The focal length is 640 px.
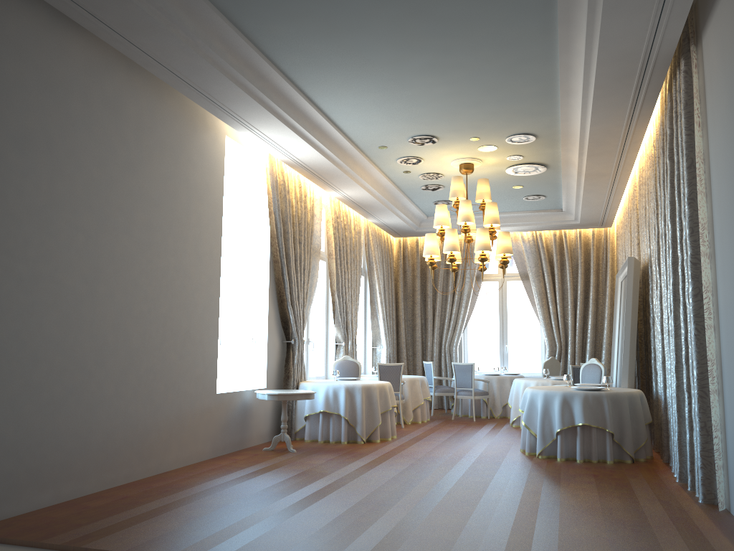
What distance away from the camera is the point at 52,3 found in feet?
16.8

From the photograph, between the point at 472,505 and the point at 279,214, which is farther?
the point at 279,214

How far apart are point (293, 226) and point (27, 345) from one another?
524 cm

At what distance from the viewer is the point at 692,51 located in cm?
579

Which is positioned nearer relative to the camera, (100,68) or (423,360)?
(100,68)

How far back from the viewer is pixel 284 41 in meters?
6.27

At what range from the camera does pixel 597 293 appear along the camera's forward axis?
1414 centimetres

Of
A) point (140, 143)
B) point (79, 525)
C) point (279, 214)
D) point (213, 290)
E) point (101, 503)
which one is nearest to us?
point (79, 525)

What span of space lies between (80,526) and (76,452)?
1045 millimetres

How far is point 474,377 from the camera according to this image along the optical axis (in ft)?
42.5

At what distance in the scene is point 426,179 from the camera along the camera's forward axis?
11.2 meters

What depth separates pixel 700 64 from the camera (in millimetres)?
5823

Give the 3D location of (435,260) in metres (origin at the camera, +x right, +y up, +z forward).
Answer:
(1.12, 0.25, 10.44)

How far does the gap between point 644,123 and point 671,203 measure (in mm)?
1453

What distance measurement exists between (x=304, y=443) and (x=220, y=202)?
356 cm

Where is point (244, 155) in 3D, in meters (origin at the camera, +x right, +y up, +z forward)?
(-1.74, 1.71, 9.06)

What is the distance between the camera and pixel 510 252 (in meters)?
9.59

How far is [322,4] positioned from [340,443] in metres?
5.90

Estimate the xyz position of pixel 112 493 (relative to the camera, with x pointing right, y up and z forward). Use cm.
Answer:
(-230, -197, 573)

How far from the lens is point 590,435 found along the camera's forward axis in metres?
7.66

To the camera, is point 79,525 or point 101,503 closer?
point 79,525

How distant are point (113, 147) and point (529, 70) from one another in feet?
14.4

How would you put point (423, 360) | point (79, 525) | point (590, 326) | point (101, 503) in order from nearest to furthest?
point (79, 525), point (101, 503), point (590, 326), point (423, 360)
